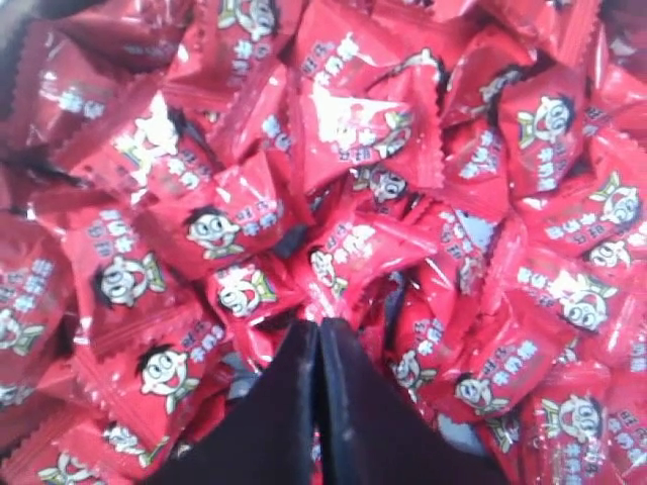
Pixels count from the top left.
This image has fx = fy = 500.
> The surface at (83,299) from the surface at (244,311), distance? Reply in plain English.
The surface at (244,311) lies at a distance from the surface at (83,299) of about 4.1 centimetres.
> I want to know how far the surface at (521,240) is from the camera. Reply in plain English.
By my estimate, the surface at (521,240) is 15.4 centimetres from the camera.
> I'd like to know the distance between the surface at (77,159) and the surface at (118,181). Reply in plain English.
The distance of the surface at (77,159) from the surface at (118,181) is about 1.1 centimetres.
> I'd like the distance from the camera to the surface at (244,311). Reply in plain English.
The surface at (244,311) has a depth from the camera of 13.9 centimetres.
> distance from camera to the surface at (62,40)? Reply in plain English.
The depth of the surface at (62,40) is 11.9 centimetres.
> What distance is the surface at (179,26) from the camera at? Reply in plain English.
Along the camera's viewing axis, the surface at (179,26) is 12.3 centimetres out.
> In this picture, how far from the camera is the surface at (83,299)? Reply in plain English.
The range from the camera to the surface at (83,299) is 12.1 centimetres.
